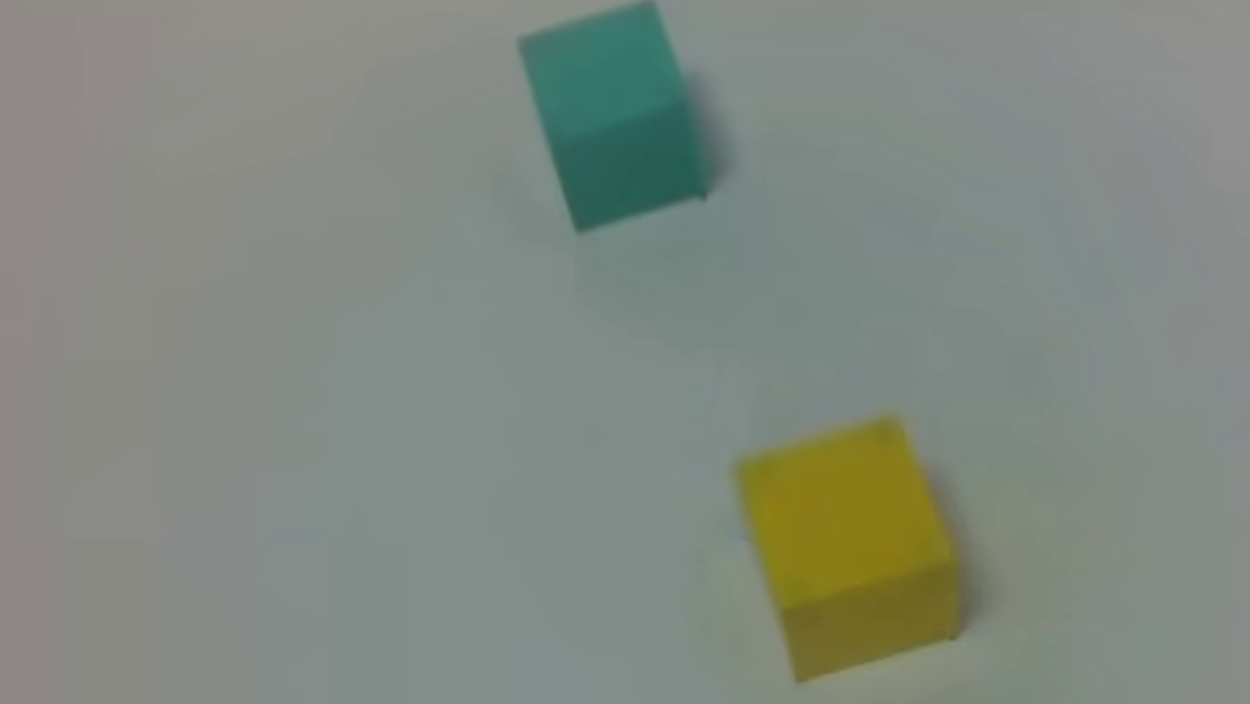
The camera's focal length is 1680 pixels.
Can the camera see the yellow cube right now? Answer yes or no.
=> yes
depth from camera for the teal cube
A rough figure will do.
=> about 44 cm
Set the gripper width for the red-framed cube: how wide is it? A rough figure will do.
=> I can't see the red-framed cube here.
